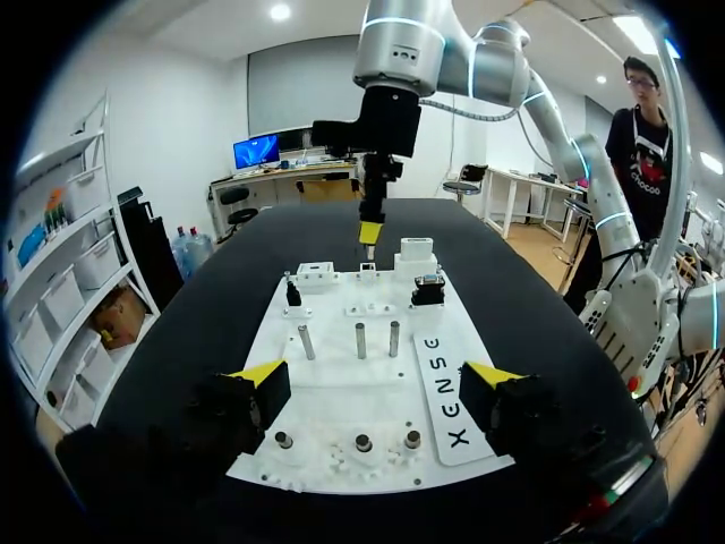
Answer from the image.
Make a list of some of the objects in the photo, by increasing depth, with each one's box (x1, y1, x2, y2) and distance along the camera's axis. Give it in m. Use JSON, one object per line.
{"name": "metal peg", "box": [275, 432, 293, 450], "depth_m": 0.114}
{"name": "metal peg", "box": [356, 434, 373, 452], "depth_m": 0.116}
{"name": "metal peg", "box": [404, 431, 420, 449], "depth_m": 0.119}
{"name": "white assembly board", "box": [228, 263, 513, 494], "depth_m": 0.176}
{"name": "metal peg", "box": [298, 325, 315, 360], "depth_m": 0.197}
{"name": "black stool", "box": [220, 187, 258, 240], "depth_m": 1.989}
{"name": "white desk", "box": [208, 162, 357, 236], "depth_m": 2.162}
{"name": "black stool", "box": [443, 164, 488, 204], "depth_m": 2.260}
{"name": "computer monitor", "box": [233, 135, 280, 169], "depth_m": 2.442}
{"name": "white desk", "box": [483, 168, 582, 243], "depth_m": 2.630}

